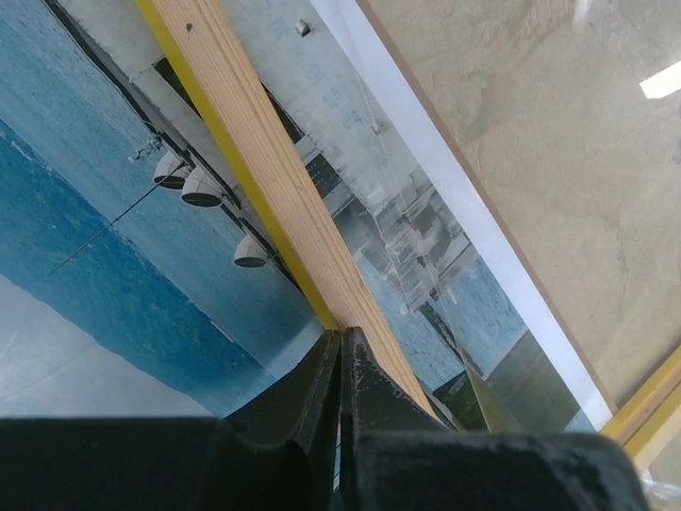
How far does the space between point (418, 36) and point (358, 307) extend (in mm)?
106

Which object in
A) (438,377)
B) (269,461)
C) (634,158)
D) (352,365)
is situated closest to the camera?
(269,461)

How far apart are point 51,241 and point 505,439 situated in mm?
138

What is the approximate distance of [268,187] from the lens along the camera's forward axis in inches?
5.36

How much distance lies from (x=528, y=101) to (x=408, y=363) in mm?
127

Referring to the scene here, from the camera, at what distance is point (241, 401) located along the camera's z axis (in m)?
0.160

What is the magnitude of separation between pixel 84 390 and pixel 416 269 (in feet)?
0.393

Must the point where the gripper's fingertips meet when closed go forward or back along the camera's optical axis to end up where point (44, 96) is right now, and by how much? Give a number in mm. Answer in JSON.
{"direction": "back", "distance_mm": 20}

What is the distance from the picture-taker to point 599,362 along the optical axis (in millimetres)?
242

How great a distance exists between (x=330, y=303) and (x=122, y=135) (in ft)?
0.261

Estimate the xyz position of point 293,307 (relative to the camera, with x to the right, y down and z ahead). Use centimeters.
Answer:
(-1.6, 1.8, 16.3)

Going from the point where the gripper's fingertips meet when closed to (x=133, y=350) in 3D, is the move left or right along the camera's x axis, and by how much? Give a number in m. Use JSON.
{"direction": "left", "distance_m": 0.065}

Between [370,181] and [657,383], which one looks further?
[657,383]

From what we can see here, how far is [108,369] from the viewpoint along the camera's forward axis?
0.142 meters

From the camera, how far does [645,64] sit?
22.7 centimetres

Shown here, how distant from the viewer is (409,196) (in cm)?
17.6

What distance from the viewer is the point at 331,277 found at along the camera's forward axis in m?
0.147

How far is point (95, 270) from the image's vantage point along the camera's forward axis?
0.452 feet

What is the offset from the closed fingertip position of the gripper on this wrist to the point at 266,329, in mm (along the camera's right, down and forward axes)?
(-27, -1, 12)

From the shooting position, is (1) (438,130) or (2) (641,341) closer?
(1) (438,130)

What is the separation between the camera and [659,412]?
23.9 centimetres

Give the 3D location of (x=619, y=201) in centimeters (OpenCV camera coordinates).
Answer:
(14.8, -2.9, 23.2)

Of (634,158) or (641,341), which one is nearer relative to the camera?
(634,158)

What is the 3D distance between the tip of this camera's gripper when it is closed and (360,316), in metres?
0.009

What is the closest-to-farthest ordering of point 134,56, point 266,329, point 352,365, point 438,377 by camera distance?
point 352,365, point 134,56, point 266,329, point 438,377

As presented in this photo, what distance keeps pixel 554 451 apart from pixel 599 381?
0.250m

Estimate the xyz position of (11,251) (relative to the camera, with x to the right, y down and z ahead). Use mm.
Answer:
(-90, -1, 129)
